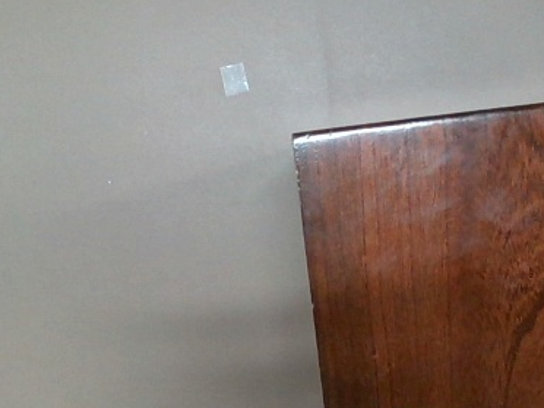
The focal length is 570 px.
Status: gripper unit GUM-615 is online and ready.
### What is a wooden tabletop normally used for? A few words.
Putting things on

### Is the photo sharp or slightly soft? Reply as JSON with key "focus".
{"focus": "slightly soft"}

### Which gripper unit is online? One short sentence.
The gripper unit online is GUM-615.

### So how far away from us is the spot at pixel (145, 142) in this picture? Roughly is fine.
58 cm

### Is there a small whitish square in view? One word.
Yes

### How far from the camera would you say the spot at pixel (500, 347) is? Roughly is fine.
36 cm

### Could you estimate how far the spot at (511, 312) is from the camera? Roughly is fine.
36 cm

